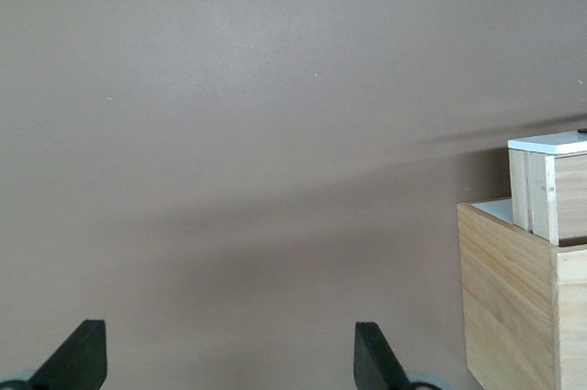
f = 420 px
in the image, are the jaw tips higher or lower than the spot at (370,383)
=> Higher.
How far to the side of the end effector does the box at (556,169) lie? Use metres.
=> 0.287m to the right.
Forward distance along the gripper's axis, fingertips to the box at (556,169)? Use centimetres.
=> 23.1cm.
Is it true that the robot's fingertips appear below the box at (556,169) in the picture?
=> Yes.
